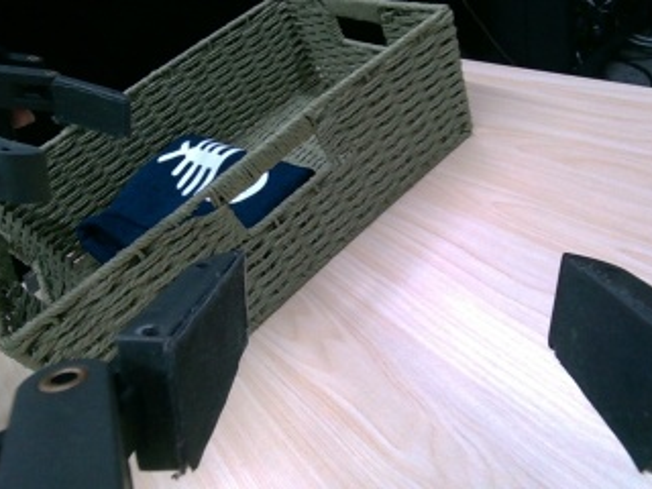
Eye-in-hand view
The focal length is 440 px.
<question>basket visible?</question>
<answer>yes</answer>
